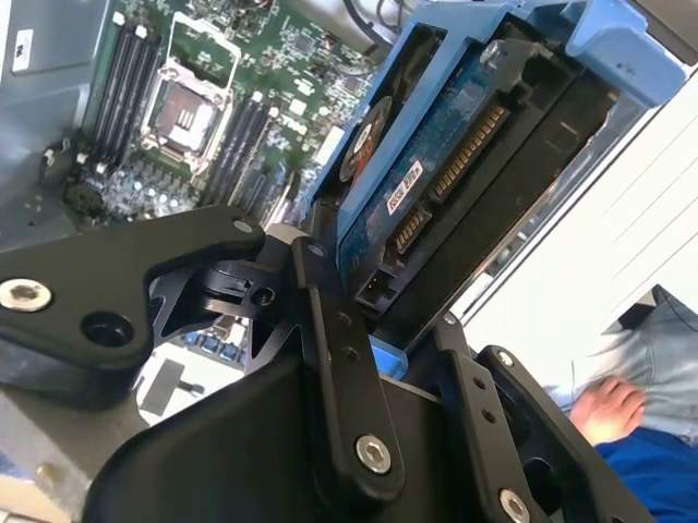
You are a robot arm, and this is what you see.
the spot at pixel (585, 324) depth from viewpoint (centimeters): 63.3
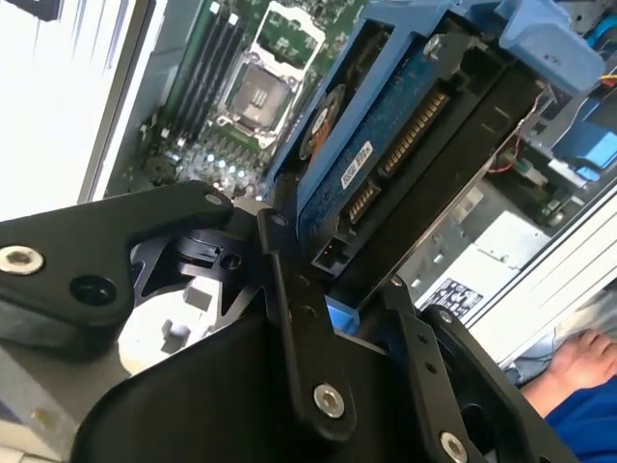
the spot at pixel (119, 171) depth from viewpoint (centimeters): 39.5
